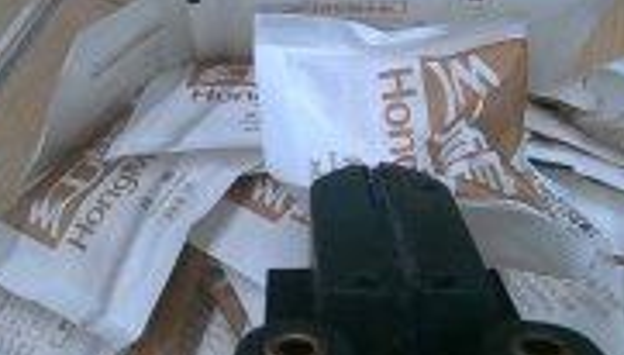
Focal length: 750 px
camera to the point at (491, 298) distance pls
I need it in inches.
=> 3.1 inches.
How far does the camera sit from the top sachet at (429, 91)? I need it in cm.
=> 13.1 centimetres.
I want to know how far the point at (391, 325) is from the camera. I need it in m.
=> 0.080 metres.
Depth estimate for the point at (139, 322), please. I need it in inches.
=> 5.7 inches.
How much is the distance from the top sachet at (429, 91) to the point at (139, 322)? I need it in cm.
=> 7.1 centimetres.
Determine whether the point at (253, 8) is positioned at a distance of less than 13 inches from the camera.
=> Yes.
